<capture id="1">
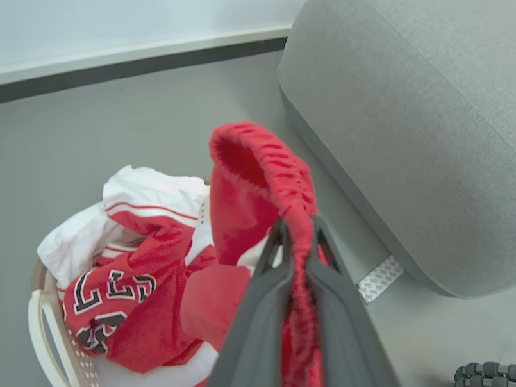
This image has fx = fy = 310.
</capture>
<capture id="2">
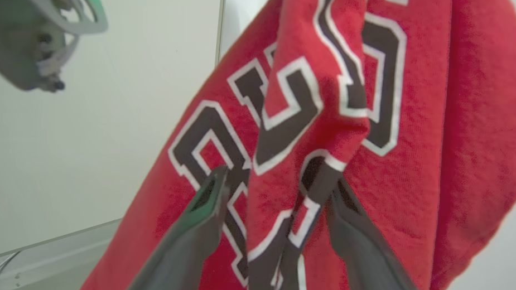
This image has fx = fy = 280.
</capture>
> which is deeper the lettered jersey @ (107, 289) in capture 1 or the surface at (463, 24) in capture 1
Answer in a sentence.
That's the surface at (463, 24) in capture 1.
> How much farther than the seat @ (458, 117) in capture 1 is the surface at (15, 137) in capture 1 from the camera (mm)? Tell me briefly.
Just about 206 mm.
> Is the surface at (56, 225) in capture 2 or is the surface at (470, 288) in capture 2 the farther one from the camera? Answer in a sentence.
It's the surface at (56, 225) in capture 2.
